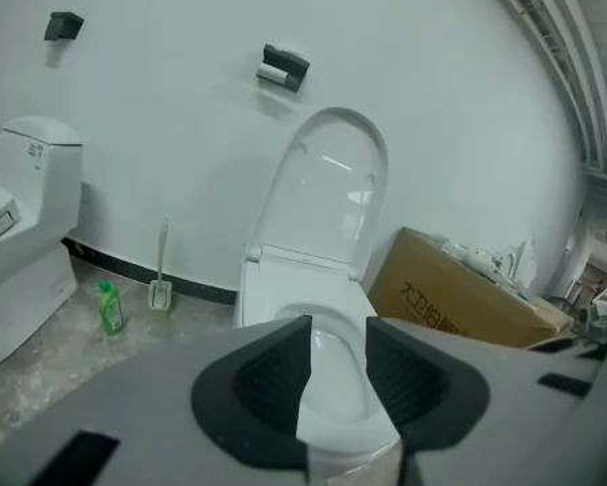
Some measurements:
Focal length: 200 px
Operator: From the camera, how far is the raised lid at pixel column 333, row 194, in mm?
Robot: 625
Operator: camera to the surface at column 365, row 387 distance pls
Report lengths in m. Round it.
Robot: 0.47
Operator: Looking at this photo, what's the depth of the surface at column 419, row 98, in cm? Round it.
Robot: 70
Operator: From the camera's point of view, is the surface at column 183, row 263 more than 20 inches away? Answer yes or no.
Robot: yes
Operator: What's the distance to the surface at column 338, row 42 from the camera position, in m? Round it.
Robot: 0.58
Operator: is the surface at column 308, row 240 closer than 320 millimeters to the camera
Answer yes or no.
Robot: no
